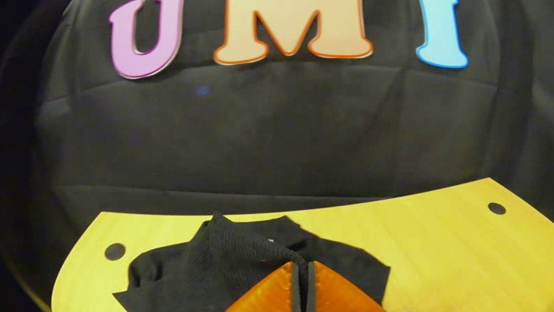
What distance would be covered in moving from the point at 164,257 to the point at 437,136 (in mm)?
670

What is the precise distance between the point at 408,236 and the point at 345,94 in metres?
0.355

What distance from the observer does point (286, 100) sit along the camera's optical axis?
479 mm

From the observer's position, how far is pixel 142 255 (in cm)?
29.7

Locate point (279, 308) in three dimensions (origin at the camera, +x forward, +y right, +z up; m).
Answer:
(0.083, -0.002, -0.083)

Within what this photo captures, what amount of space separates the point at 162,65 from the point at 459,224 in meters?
0.790

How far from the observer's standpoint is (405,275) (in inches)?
9.80

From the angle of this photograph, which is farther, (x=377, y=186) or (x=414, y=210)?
(x=377, y=186)

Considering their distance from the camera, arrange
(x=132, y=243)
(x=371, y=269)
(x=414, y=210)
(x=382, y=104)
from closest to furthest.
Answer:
1. (x=371, y=269)
2. (x=132, y=243)
3. (x=414, y=210)
4. (x=382, y=104)

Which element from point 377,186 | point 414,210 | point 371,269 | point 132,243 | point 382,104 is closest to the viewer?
point 371,269

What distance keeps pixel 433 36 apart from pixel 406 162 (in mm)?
376

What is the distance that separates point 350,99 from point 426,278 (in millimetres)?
423

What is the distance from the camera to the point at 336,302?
0.276ft

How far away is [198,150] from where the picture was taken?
1.773 feet

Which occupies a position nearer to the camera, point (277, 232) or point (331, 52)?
point (277, 232)

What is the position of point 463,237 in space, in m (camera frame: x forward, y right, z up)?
(0.275, 0.339, -0.175)

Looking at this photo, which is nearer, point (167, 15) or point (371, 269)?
point (371, 269)

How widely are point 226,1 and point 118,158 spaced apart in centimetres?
56.1

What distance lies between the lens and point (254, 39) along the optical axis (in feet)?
1.382

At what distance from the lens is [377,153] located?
0.490 metres

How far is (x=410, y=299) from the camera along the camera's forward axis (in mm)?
202

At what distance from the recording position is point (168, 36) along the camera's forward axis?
429 millimetres

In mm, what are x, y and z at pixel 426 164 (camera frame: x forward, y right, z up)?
(480, 384, -24)
